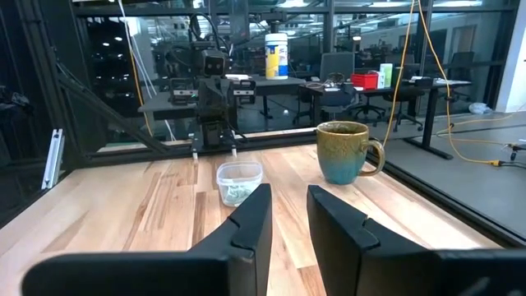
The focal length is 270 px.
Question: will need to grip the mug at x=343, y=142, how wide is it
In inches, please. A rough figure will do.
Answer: 5 in.

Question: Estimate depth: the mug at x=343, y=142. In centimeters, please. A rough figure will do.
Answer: 49 cm.

